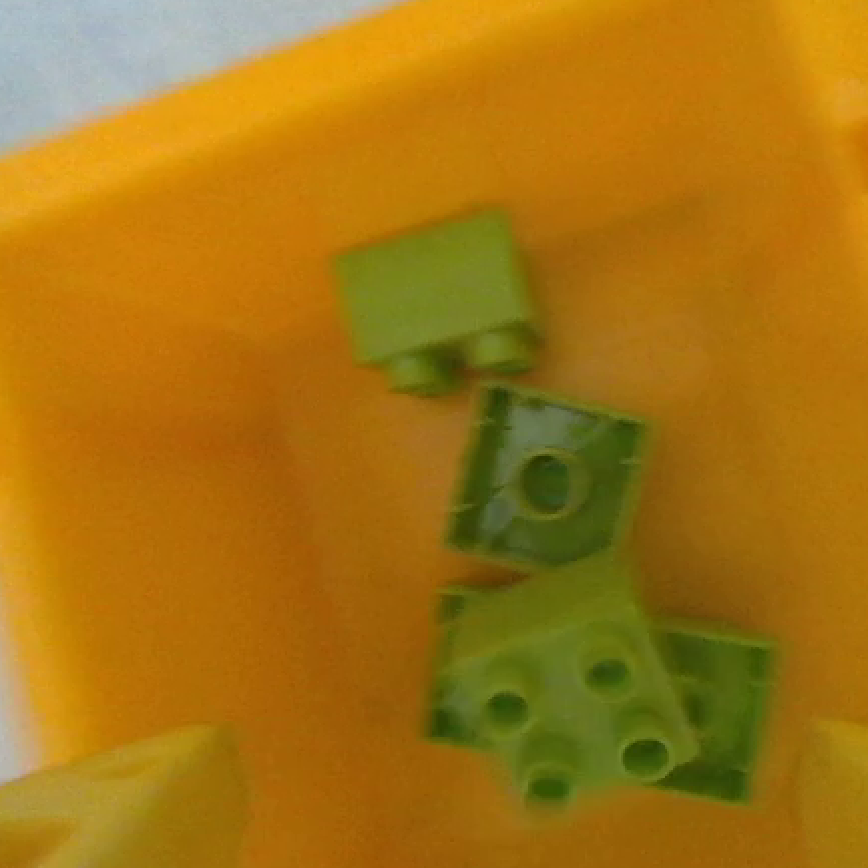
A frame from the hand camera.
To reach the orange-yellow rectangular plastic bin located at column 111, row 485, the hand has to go left.
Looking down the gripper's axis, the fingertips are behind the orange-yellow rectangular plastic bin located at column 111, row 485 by 1.3 in.
